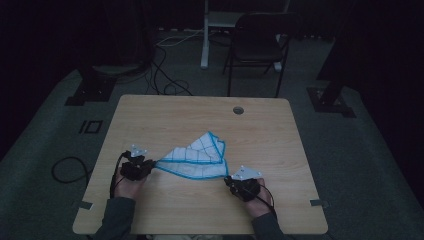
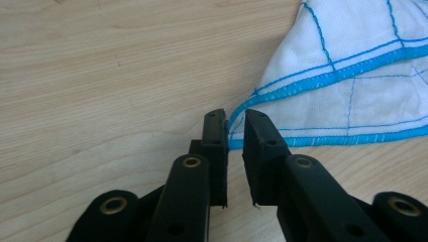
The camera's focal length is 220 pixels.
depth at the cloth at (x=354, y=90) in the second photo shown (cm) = 16.8
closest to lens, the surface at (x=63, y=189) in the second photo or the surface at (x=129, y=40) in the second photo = surface at (x=63, y=189) in the second photo
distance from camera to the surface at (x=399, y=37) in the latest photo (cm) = 19.4
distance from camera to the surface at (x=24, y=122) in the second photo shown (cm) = 14.3
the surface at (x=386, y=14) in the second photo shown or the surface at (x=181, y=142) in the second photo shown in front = surface at (x=181, y=142) in the second photo shown
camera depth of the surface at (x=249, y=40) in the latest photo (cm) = 18.4
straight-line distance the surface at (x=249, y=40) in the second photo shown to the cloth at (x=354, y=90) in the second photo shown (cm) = 9.2
